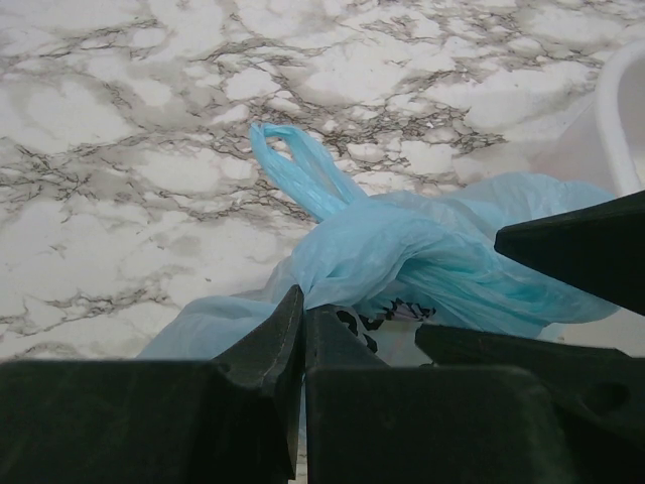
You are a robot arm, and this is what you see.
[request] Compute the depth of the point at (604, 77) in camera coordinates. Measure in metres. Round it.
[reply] 0.29 metres
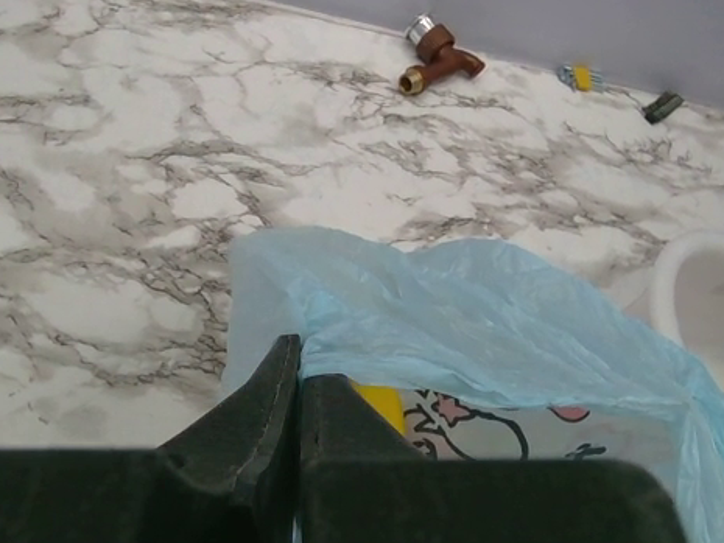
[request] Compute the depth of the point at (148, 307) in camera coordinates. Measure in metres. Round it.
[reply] 0.42 metres
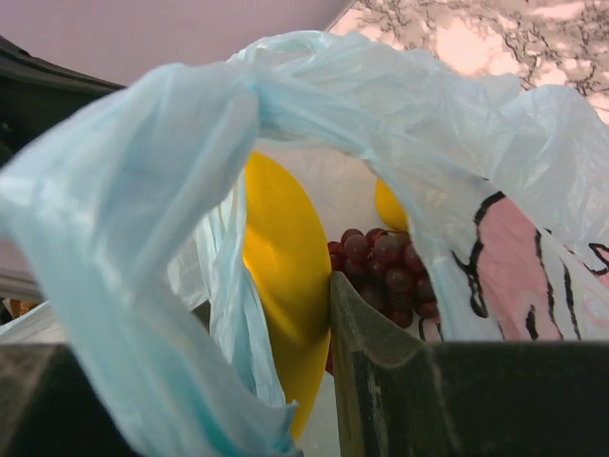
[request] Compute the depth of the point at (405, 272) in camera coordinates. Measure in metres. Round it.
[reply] 0.27 metres
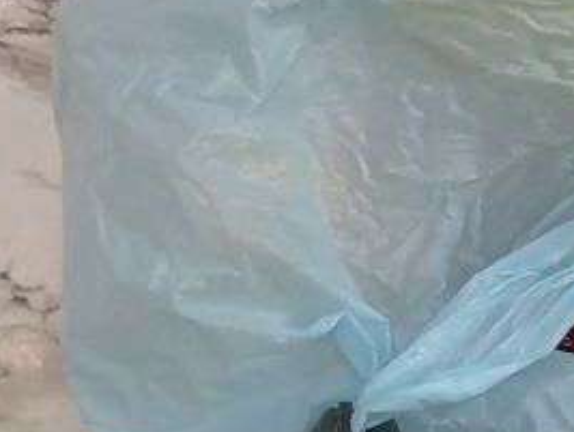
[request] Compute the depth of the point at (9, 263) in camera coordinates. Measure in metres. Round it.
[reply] 0.31 metres
